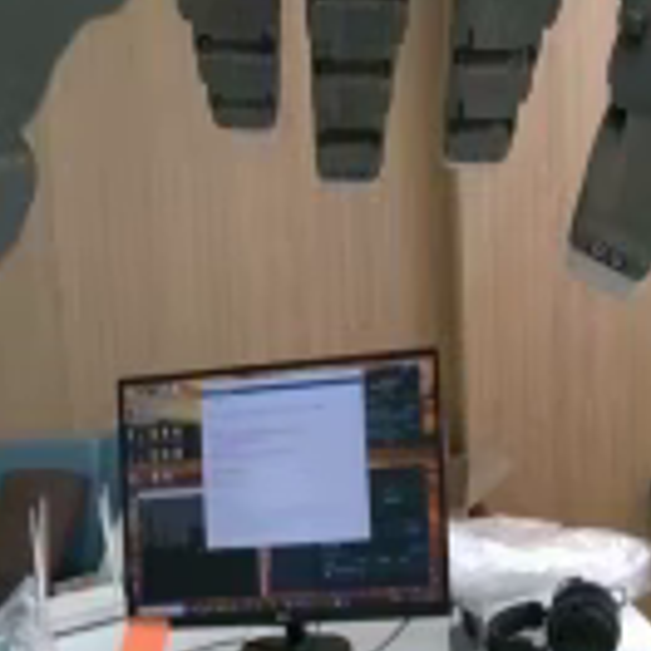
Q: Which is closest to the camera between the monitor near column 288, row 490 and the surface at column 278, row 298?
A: the monitor near column 288, row 490
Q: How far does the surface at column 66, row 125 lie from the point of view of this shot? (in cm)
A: approx. 263.4cm
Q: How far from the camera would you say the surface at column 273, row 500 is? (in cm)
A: approx. 108.3cm
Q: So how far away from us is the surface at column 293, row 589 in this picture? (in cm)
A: approx. 106.9cm
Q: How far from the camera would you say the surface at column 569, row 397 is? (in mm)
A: approx. 2606mm
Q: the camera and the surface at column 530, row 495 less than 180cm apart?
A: nope
